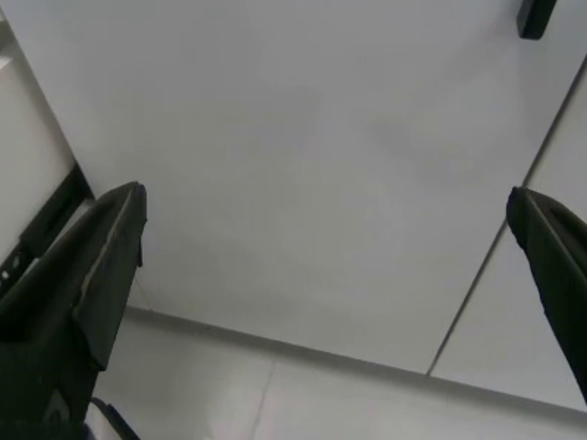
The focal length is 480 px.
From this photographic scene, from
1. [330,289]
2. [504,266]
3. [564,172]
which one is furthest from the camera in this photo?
[330,289]

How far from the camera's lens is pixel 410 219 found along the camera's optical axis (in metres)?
0.399

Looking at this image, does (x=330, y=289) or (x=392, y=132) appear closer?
(x=392, y=132)

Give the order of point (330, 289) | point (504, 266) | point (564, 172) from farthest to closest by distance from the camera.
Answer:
point (330, 289) > point (504, 266) > point (564, 172)

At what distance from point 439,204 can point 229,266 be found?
23.8 cm

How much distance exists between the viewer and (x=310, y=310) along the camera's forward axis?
0.542 meters

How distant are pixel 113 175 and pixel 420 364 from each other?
0.397 m

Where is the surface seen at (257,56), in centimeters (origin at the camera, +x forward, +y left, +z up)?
(31.9, 2.4, 10.9)

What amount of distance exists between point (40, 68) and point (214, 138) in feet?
0.480

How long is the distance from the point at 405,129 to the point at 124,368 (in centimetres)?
51.5

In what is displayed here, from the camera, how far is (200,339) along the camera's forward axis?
2.186 feet

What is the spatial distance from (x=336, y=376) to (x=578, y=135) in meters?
0.430

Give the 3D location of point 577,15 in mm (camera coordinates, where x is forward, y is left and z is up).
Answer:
(252, -150, 109)

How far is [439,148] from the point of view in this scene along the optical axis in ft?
1.115

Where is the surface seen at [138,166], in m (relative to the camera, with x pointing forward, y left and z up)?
(0.436, 0.140, 0.049)

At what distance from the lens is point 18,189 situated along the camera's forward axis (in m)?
0.435

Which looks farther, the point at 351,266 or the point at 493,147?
the point at 351,266

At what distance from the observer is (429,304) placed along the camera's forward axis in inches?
18.77

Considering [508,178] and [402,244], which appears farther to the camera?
[402,244]

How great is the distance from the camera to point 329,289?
1.653 ft

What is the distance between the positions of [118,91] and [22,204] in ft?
0.523

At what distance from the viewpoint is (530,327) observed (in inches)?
18.00

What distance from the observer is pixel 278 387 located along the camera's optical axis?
0.623 m
